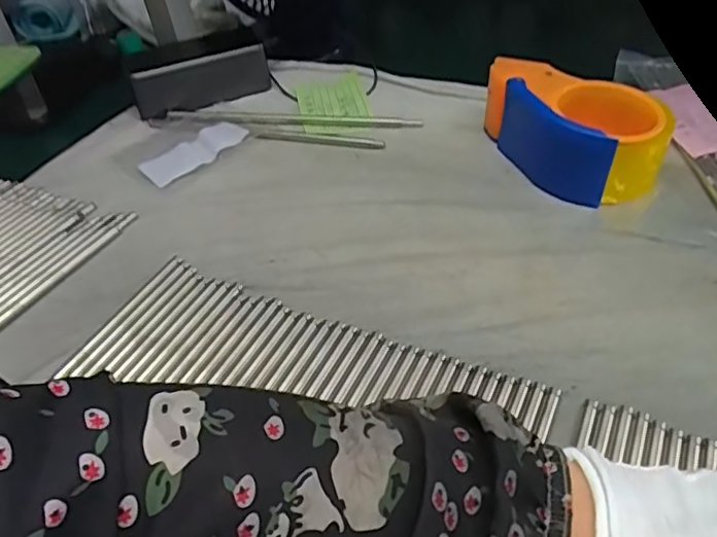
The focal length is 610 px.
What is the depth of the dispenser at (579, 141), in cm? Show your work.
Edge pixels: (485, 110), (663, 159)
True size ≈ 14.1 cm
Apparent size = sqrt((663 - 485)^2 + (159 - 110)^2) = 185 px
Distance from the camera = focal length * true size / apparent size = 610 * 14.1 / 185 = 46.5 cm
